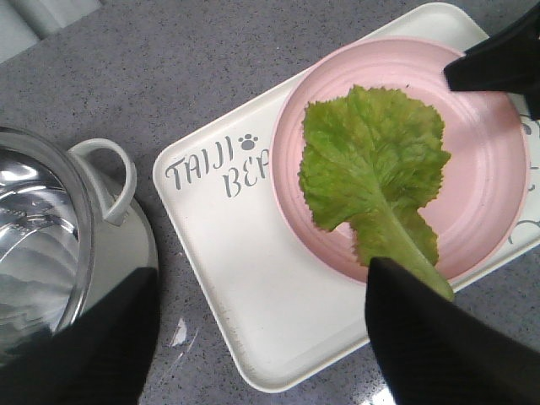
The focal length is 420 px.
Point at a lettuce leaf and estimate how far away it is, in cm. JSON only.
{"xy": [374, 158], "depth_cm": 32.8}
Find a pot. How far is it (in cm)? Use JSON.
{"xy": [64, 246], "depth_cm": 40.7}
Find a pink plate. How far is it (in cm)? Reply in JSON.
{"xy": [473, 215], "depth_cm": 35.4}
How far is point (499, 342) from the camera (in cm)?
7.7
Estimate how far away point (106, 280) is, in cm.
30.6
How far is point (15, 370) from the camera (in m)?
0.07
